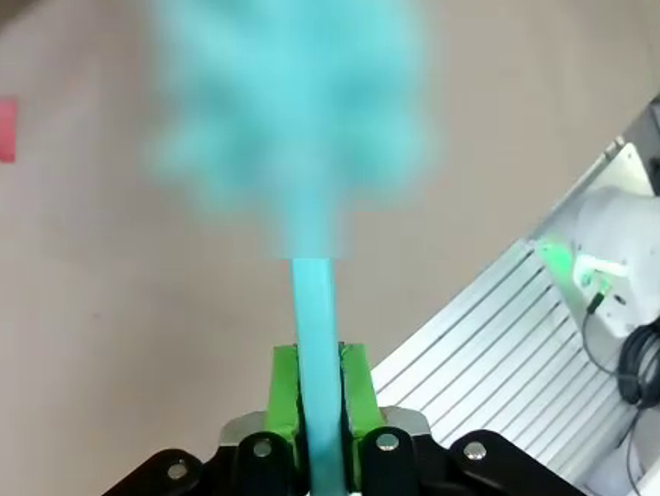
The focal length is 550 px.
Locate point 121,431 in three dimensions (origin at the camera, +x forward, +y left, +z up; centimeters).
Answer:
(41.1, 16.8, -15.3)

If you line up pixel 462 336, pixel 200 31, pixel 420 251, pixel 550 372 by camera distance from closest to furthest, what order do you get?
pixel 200 31, pixel 420 251, pixel 462 336, pixel 550 372

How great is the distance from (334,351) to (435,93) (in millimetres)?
398

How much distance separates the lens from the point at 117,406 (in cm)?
40.8

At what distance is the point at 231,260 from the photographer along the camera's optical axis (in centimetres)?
42.7

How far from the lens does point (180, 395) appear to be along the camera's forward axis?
0.42 metres

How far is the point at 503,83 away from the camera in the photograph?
0.49 metres

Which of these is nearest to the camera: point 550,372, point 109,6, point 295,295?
point 295,295

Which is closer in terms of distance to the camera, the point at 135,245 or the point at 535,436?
the point at 135,245

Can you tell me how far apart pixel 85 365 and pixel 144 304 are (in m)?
0.07

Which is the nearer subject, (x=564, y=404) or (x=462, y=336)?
(x=462, y=336)

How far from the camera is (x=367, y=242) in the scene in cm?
46.3

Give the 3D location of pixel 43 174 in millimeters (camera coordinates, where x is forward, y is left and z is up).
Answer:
(373, 216, 54)

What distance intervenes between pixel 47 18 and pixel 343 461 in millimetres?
397

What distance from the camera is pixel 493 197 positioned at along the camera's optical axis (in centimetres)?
50.1

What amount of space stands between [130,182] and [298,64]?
0.33 m

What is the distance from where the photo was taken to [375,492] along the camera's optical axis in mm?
93

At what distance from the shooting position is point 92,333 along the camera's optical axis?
39.7cm

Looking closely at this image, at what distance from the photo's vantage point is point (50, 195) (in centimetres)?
37.6

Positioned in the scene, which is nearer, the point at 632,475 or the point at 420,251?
the point at 420,251

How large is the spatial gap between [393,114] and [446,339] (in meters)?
0.59

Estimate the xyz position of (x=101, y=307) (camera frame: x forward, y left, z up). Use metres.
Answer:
(0.397, 0.175, -0.048)

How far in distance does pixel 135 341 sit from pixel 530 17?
481mm
